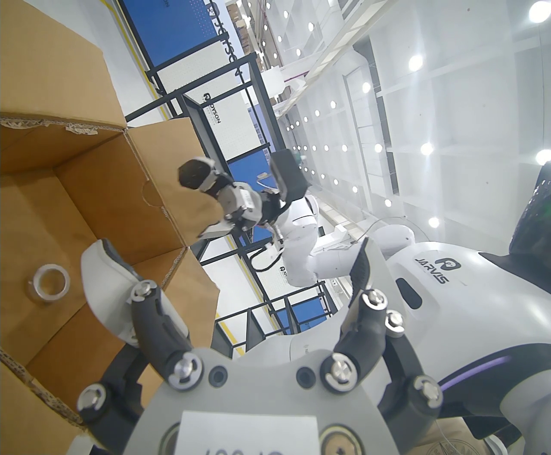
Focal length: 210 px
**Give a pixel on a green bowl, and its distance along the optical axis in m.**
I can't find the green bowl in this picture.

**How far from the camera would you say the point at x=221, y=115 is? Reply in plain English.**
Somewhere near 2.77 m.

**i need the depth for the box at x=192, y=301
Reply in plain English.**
It's about 0.33 m away.

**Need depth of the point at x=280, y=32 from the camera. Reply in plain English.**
Looks like 4.51 m.

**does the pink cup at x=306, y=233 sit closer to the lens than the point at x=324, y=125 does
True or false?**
I can't spot any pink cup.

